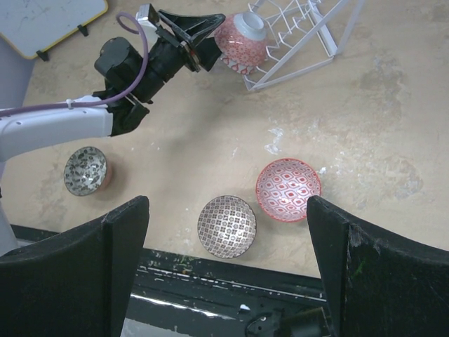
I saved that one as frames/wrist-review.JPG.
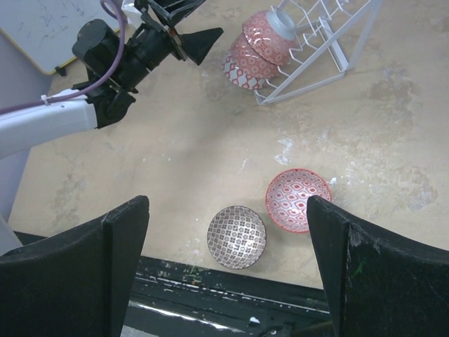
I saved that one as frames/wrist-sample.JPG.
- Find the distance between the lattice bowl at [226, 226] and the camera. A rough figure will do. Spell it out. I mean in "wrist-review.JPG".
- fifty-three centimetres
